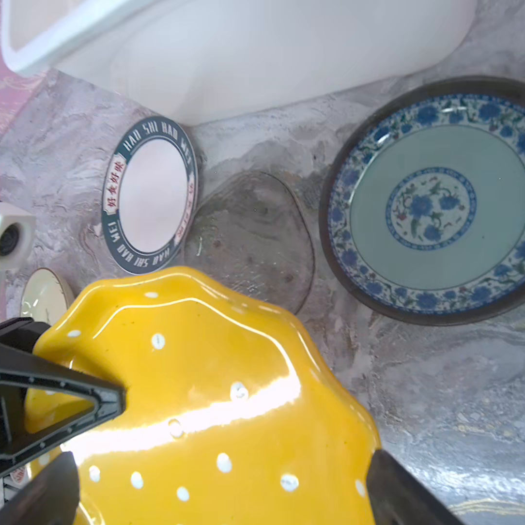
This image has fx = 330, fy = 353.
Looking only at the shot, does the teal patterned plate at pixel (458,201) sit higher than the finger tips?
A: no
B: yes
B
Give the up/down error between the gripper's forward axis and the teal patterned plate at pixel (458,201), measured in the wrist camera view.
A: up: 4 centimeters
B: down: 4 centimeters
A
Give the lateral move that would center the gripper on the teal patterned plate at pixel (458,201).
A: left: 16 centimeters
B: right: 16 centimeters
B
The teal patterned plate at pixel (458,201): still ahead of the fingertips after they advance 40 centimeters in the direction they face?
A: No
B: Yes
A
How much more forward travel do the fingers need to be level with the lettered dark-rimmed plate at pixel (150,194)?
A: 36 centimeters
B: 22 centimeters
A
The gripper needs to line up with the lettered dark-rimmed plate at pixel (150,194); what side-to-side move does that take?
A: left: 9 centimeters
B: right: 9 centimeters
A
